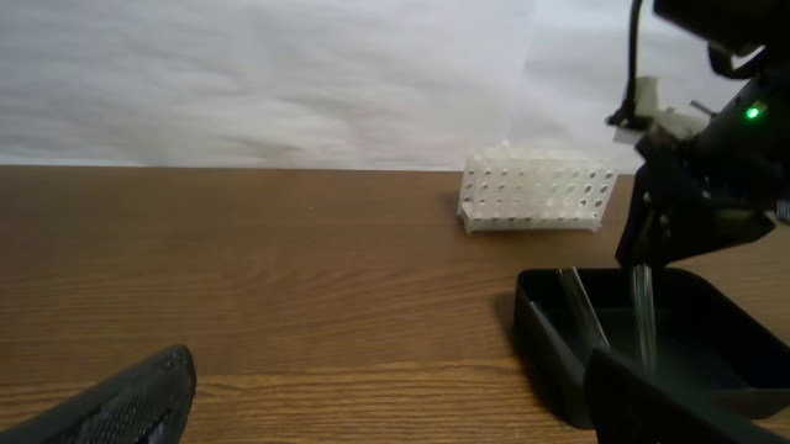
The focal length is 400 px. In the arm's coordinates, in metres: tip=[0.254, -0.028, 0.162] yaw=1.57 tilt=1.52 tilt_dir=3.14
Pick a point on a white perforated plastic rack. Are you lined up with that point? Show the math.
White perforated plastic rack: pixel (531, 189)
Spot straight below the gripper: below the picture
Error right in the picture ≈ 0.170 m
Error up in the picture ≈ 0.374 m
Picture right, in the arm's axes = (cos(yaw), sin(yaw)) = (cos(1.57), sin(1.57)) = (0.001, 1.000)
Picture up, in the arm's axes = (-sin(yaw), cos(yaw)) = (-1.000, 0.001)
Move = error right * picture right + error up * picture up = 0.170 * (0.001, 1.000) + 0.374 * (-1.000, 0.001) = (-0.374, 0.170) m
New position = tip + move = (0.254, -0.028) + (-0.374, 0.170) = (-0.120, 0.142) m
Distance to move = sqrt((-0.374)^2 + 0.170^2) = 0.411 m
Lined up (within 0.02 m)? 0.411 >= 0.02, so no
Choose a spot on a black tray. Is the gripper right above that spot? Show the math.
Black tray: pixel (722, 357)
Spot straight below the gripper: below the picture
Error right in the picture ≈ 0.292 m
Error up in the picture ≈ 0.178 m
Picture right, in the arm's axes = (cos(yaw), sin(yaw)) = (cos(1.57), sin(1.57)) = (0.001, 1.000)
Picture up, in the arm's axes = (-sin(yaw), cos(yaw)) = (-1.000, 0.001)
Move = error right * picture right + error up * picture up = 0.292 * (0.001, 1.000) + 0.178 * (-1.000, 0.001) = (-0.178, 0.292) m
New position = tip + move = (0.254, -0.028) + (-0.178, 0.292) = (0.076, 0.264) m
Distance to move = sqrt((-0.178)^2 + 0.292^2) = 0.342 m
Lined up (within 0.02 m)? 0.342 >= 0.02, so no
